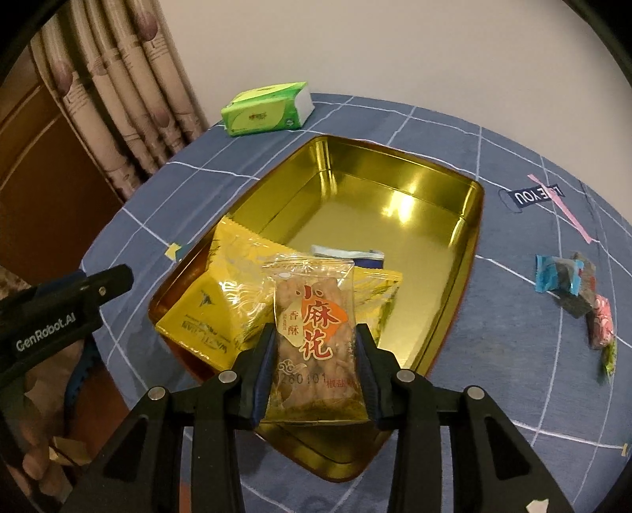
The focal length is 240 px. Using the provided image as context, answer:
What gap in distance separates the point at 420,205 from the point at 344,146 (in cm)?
9.6

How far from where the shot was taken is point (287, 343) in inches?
4.07

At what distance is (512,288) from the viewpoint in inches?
6.36

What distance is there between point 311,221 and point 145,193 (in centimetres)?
32.2

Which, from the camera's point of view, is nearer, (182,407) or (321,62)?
(182,407)

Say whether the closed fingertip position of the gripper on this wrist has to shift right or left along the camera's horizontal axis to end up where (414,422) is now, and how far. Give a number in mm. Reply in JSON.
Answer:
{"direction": "right", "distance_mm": 26}

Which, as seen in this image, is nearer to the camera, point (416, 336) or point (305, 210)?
point (416, 336)

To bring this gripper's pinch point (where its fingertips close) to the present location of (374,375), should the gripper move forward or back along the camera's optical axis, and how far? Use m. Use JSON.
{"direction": "back", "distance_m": 0.051}

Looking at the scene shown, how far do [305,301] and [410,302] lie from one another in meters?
0.10

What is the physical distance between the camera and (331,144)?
0.23 metres

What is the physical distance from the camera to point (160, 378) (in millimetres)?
164

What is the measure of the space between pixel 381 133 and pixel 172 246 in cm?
31.5

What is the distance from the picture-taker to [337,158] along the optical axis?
24.5cm

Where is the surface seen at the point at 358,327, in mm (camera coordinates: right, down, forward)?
(20, 27, 108)

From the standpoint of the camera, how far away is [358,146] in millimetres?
216

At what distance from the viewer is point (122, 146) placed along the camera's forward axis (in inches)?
20.74

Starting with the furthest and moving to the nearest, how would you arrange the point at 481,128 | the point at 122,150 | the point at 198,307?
the point at 122,150 → the point at 481,128 → the point at 198,307

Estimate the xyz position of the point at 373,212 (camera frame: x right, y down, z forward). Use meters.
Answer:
(0.055, -0.053, 0.223)

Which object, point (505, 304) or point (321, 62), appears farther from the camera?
point (321, 62)

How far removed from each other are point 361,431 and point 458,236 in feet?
0.59

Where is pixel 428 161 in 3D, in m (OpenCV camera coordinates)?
(0.101, -0.094, 0.185)

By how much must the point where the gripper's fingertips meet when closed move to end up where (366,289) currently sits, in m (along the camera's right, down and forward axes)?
(0.031, -0.023, 0.021)

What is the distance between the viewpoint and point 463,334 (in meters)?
0.15

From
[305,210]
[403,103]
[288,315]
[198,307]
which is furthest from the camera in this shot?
[403,103]

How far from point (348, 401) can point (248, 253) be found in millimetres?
110

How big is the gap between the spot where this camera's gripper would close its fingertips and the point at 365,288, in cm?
4.5

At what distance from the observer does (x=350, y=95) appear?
0.40m
